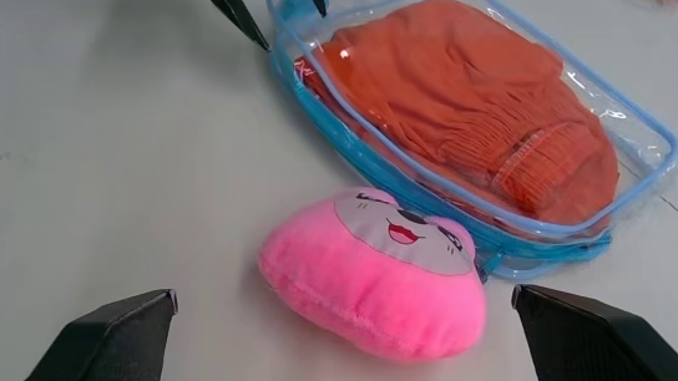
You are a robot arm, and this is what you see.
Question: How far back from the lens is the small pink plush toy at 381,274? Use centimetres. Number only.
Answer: 17.9

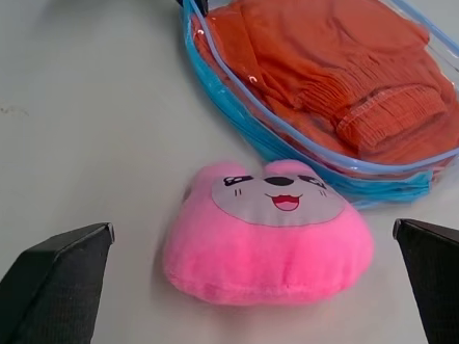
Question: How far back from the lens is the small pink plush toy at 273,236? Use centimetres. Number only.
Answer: 16.8

